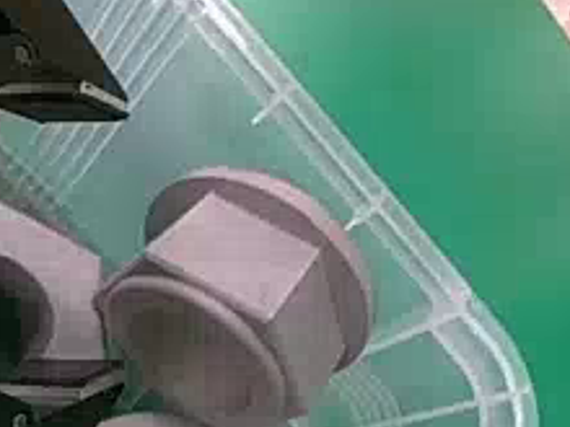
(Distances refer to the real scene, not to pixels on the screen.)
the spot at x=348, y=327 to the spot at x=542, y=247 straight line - 42 cm
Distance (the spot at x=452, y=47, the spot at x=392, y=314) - 49 cm
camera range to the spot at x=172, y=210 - 21 cm
